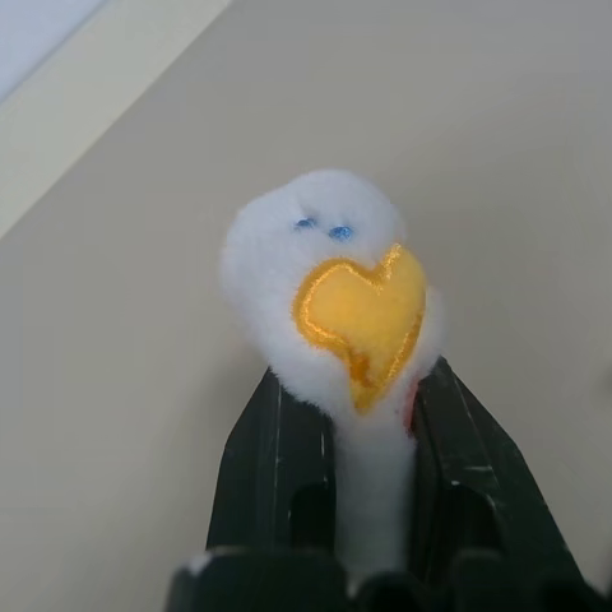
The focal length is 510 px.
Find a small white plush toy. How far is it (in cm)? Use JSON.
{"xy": [338, 306], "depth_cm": 7.1}
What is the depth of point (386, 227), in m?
0.08
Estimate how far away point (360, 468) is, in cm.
7.0
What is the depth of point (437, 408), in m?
0.07
